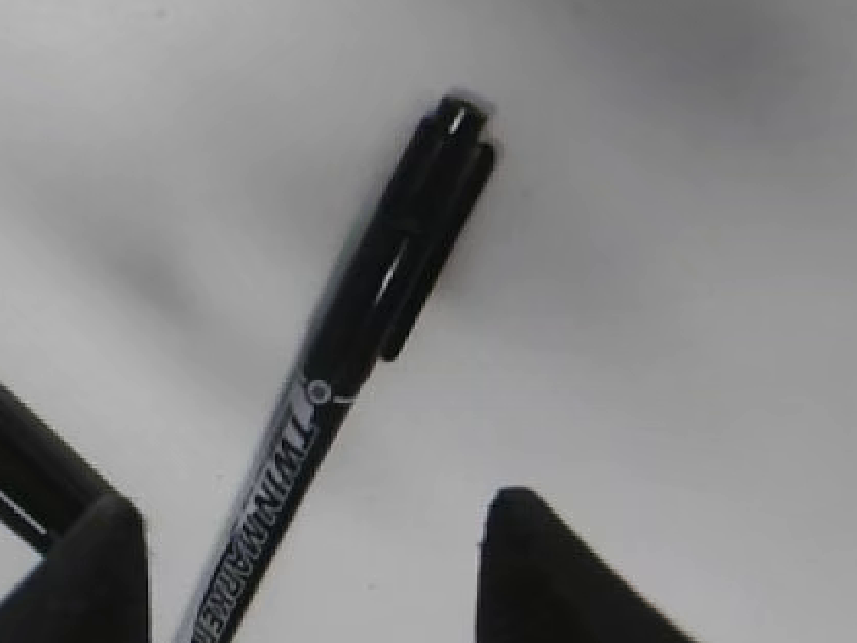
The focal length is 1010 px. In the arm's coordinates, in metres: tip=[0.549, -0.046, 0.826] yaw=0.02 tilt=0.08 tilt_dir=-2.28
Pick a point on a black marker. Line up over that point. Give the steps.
Black marker: at (327, 418)
Going straight down, the gripper lands at: (330, 383)
Gap right in the picture ~ -0.001 m
Gap up in the picture ~ -0.006 m
Picture right, in the arm's axes = (cos(yaw), sin(yaw)) = (cos(0.02), sin(0.02)) = (1.000, 0.020)
Picture up, in the arm's axes = (-sin(yaw), cos(yaw)) = (-0.020, 1.000)
Move = gap right * picture right + gap up * picture up = -0.001 * (1.000, 0.020) + (-0.006) * (-0.020, 1.000) = (-0.001, -0.006) m
Goal = tip + move = (0.549, -0.046) + (-0.001, -0.006) = (0.548, -0.052) m
Length of the move = sqrt((-0.001)**2 + (-0.006)**2) = 0.006 m
Lined up already (within 0.02 m)? 0.006 < 0.02, so yes
